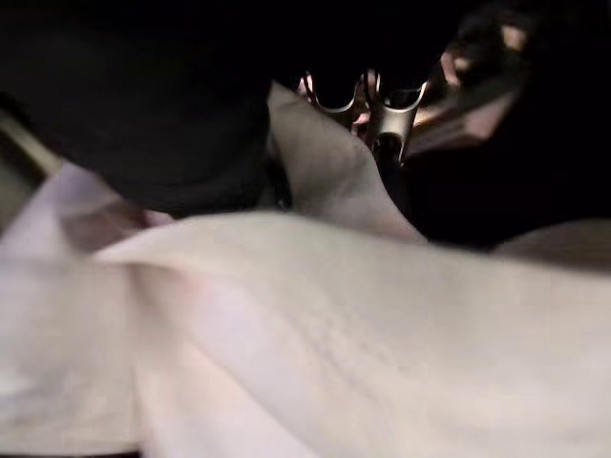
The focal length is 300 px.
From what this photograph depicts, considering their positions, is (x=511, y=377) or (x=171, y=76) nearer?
(x=171, y=76)

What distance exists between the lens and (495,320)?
7.3cm

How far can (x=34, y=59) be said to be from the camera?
3.9cm

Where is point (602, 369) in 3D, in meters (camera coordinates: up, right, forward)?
(-0.030, 0.073, 0.070)

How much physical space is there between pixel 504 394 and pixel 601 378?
0.89 inches

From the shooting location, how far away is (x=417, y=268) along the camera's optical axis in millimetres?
74

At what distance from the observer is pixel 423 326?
73mm

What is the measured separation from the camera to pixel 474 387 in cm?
7.3

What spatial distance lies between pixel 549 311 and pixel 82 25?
0.105 meters

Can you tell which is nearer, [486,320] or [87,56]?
[87,56]

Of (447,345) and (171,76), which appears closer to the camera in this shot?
(171,76)

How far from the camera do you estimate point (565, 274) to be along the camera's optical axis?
0.242 ft

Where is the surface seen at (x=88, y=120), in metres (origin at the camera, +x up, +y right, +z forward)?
(0.020, -0.034, 0.050)

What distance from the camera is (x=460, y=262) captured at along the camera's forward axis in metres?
0.074

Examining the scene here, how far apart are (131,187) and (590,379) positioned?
0.115m

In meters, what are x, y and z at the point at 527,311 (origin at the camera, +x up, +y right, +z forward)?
(-0.017, 0.057, 0.073)

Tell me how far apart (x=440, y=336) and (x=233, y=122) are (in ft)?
0.223

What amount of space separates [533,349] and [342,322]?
0.046 m

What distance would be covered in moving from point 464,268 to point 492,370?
2.5 cm

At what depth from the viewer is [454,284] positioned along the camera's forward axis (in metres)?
0.074

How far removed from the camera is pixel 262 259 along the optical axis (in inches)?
2.88
